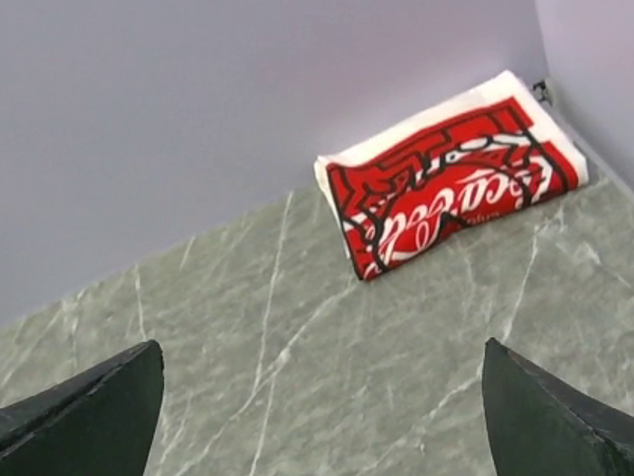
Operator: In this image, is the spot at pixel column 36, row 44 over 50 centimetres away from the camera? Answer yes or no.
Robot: yes
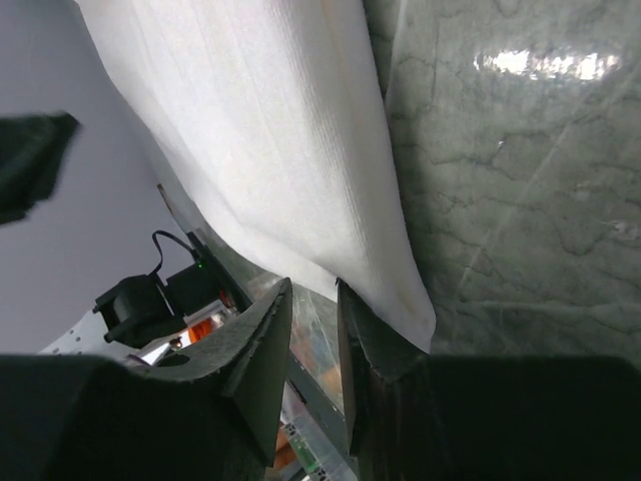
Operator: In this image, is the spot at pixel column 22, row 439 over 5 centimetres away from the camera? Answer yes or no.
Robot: no
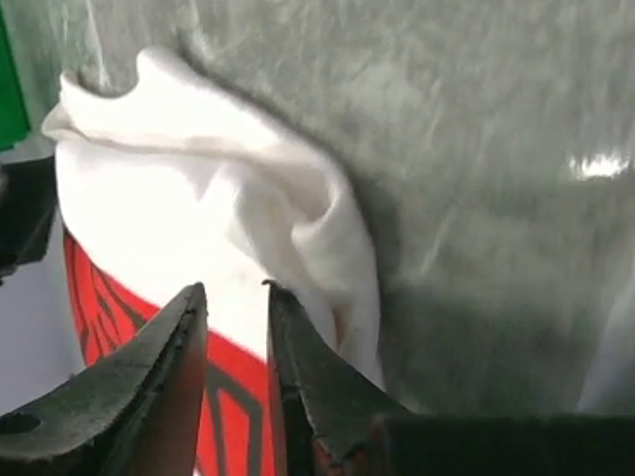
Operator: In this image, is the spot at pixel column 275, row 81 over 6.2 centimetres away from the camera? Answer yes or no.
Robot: yes
